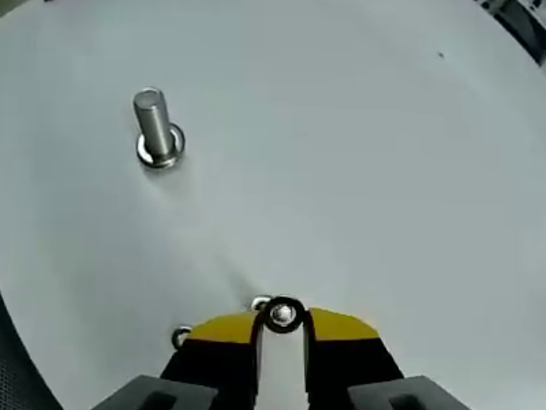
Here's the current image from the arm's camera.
In camera coordinates, the spot at pixel (x=337, y=122) has a depth of 9.9 inches.
The 3D distance between the spot at pixel (x=268, y=245) and the spot at pixel (x=399, y=335) comes to 4.9 inches.
Measured from the camera, the spot at pixel (x=268, y=245) is 7.9 inches away.
Checking the spot at pixel (x=460, y=336) against the spot at pixel (x=96, y=272), the one with less depth is the spot at pixel (x=96, y=272).
The spot at pixel (x=238, y=122) and the spot at pixel (x=399, y=335) differ in depth, and the closer of them is the spot at pixel (x=399, y=335).
